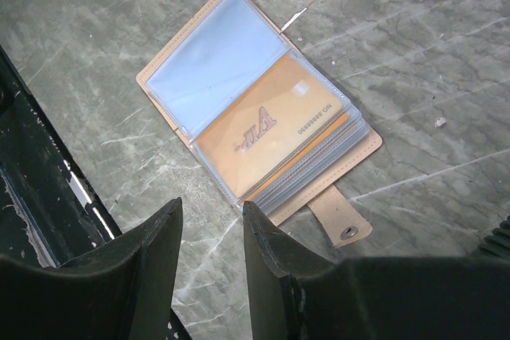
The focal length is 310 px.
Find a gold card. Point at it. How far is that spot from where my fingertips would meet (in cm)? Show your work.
Where the fingertips would meet: pixel (211, 207), depth: about 14.9 cm
Gold card: pixel (287, 106), depth: about 19.4 cm
Ahead = object depth - fingertip depth = 19.4 - 14.9 = 4.5 cm
Right of the fingertips: about 4.6 cm
Down from the fingertips: about -5.8 cm
Straight-line distance = sqrt(ahead^2 + right^2 + down^2) = sqrt(4.5^2 + 4.6^2 + (-5.8)^2) = 8.7 cm
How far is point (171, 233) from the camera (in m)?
0.116
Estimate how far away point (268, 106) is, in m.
0.200
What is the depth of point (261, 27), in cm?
21.1
